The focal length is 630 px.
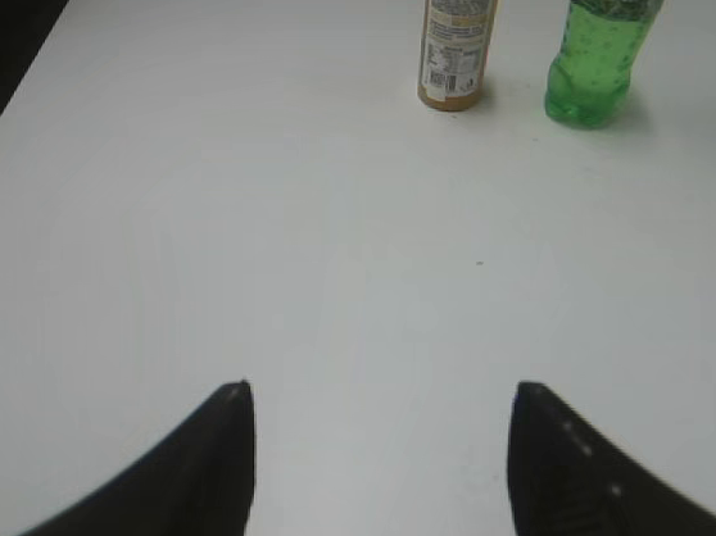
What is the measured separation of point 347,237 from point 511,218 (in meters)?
0.117

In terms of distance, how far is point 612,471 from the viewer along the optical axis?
86 millimetres

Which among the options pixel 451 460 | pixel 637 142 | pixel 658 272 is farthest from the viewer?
pixel 637 142

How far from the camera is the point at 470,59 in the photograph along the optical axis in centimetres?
47.5

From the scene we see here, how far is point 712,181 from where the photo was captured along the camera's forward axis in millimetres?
463

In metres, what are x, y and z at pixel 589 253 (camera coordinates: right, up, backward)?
(0.157, 0.010, -0.424)

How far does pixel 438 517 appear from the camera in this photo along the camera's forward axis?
322 millimetres

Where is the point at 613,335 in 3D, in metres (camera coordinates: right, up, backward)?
(0.157, -0.041, -0.385)

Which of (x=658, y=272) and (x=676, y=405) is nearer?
(x=676, y=405)

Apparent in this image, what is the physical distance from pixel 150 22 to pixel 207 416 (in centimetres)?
58.2

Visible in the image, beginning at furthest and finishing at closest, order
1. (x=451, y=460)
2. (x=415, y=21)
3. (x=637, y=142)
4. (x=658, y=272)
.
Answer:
1. (x=415, y=21)
2. (x=637, y=142)
3. (x=658, y=272)
4. (x=451, y=460)

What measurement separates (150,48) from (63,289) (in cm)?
26.6

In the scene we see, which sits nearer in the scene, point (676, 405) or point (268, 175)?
point (676, 405)

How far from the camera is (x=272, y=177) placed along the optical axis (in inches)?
18.60

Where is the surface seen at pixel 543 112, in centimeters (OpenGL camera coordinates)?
(15.2, 12.8, -51.3)

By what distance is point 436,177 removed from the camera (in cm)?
47.0

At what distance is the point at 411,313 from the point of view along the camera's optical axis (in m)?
0.397

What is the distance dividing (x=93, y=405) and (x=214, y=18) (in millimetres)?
395

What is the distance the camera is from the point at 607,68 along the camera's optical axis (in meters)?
0.456

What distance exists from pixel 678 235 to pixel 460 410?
0.679 feet

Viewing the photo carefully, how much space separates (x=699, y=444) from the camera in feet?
1.125

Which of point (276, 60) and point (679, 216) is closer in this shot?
point (679, 216)

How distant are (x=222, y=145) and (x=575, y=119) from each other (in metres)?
0.278
